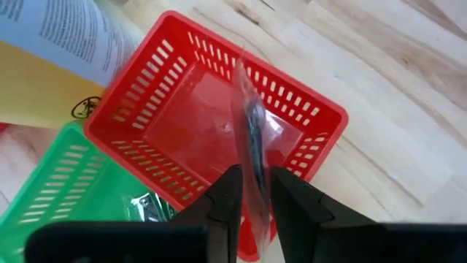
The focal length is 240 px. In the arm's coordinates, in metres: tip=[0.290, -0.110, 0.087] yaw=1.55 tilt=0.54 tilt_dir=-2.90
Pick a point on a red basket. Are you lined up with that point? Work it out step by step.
Red basket: at (157, 125)
Where the gripper would land: (263, 171)
Error right in the picture ≈ -0.098 m
Error up in the picture ≈ 0.043 m
Picture right, in the arm's axes = (cos(yaw), sin(yaw)) = (cos(1.55), sin(1.55)) = (0.021, 1.000)
Picture up, in the arm's axes = (-sin(yaw), cos(yaw)) = (-1.000, 0.021)
Move = error right * picture right + error up * picture up = -0.098 * (0.021, 1.000) + 0.043 * (-1.000, 0.021) = (-0.045, -0.097) m
Goal = tip + move = (0.290, -0.110) + (-0.045, -0.097) = (0.245, -0.207) m
Length of the move = sqrt((-0.045)^2 + (-0.097)^2) = 0.107 m
Lined up (within 0.02 m)? 0.107 >= 0.02, so no
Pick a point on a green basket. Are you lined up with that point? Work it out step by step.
Green basket: at (80, 188)
Where the gripper would land: (263, 171)
Error right in the picture ≈ -0.166 m
Error up in the picture ≈ -0.016 m
Picture right, in the arm's axes = (cos(yaw), sin(yaw)) = (cos(1.55), sin(1.55)) = (0.021, 1.000)
Picture up, in the arm's axes = (-sin(yaw), cos(yaw)) = (-1.000, 0.021)
Move = error right * picture right + error up * picture up = -0.166 * (0.021, 1.000) + (-0.016) * (-1.000, 0.021) = (0.013, -0.166) m
Goal = tip + move = (0.290, -0.110) + (0.013, -0.166) = (0.303, -0.276) m
Length of the move = sqrt(0.013^2 + (-0.166)^2) = 0.167 m
Lined up (within 0.02 m)? 0.167 >= 0.02, so no
